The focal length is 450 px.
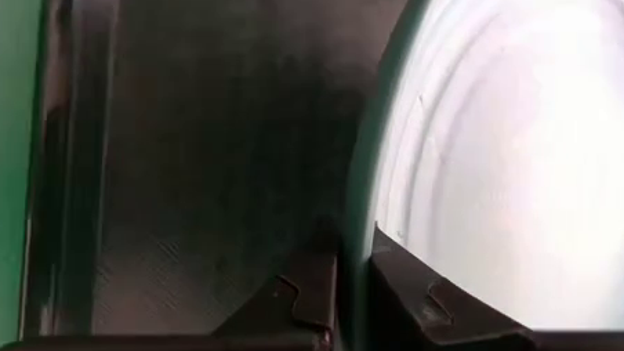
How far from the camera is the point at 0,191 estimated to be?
0.450 ft

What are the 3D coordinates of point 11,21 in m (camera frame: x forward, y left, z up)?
(0.137, 0.094, 0.048)

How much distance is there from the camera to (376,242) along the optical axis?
0.289ft

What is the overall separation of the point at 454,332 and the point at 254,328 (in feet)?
0.085

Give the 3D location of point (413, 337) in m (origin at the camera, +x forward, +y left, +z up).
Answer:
(0.059, -0.013, -0.021)

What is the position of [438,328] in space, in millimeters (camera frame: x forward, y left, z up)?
(59, -16, -20)

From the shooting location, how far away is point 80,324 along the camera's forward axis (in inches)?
5.69

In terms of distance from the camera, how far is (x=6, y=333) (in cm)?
13.6

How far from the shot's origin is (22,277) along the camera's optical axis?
137mm

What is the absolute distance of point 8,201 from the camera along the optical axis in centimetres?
13.8

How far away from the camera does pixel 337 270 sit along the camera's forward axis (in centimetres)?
8.1

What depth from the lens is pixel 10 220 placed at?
137 mm

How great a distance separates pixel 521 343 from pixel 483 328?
0.024m

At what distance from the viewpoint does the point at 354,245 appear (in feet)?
0.291
